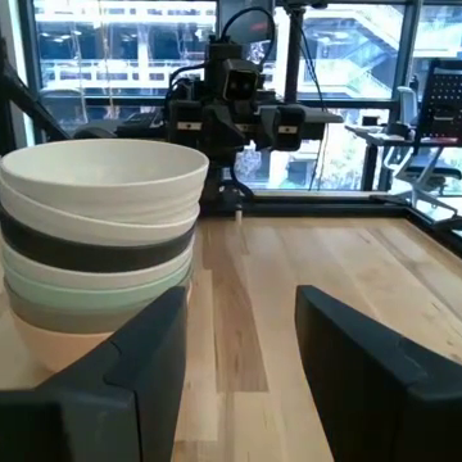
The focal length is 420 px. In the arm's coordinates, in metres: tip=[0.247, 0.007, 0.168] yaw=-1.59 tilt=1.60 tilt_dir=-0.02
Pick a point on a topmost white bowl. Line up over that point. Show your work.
Topmost white bowl: pixel (109, 171)
Spot straight below the gripper: below the image
Error right in the image ≈ -0.095 m
Error up in the image ≈ 0.261 m
Image right, in the arm's axes = (cos(yaw), sin(yaw)) = (cos(-1.59), sin(-1.59)) = (-0.019, -1.000)
Image up, in the arm's axes = (-sin(yaw), cos(yaw)) = (1.000, -0.019)
Move = error right × image right + error up × image up = -0.095 × (-0.019, -1.000) + 0.261 × (1.000, -0.019) = (0.263, 0.090) m
New position = tip + move = (0.247, 0.007) + (0.263, 0.090) = (0.510, 0.097) m
Length of the move = √(0.263² + 0.090²) = 0.278 m
Lined up already (within 0.02 m)? 0.278 ≥ 0.02, so no
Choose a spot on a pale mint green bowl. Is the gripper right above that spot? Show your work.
Pale mint green bowl: pixel (66, 299)
Spot straight below the gripper: below the image
Error right in the image ≈ -0.103 m
Error up in the image ≈ 0.153 m
Image right, in the arm's axes = (cos(yaw), sin(yaw)) = (cos(-1.59), sin(-1.59)) = (-0.019, -1.000)
Image up, in the arm's axes = (-sin(yaw), cos(yaw)) = (1.000, -0.019)
Move = error right × image right + error up × image up = -0.103 × (-0.019, -1.000) + 0.153 × (1.000, -0.019) = (0.155, 0.100) m
New position = tip + move = (0.247, 0.007) + (0.155, 0.100) = (0.402, 0.107) m
Length of the move = √(0.155² + 0.100²) = 0.184 m
Lined up (within 0.02 m)? 0.184 ≥ 0.02, so no
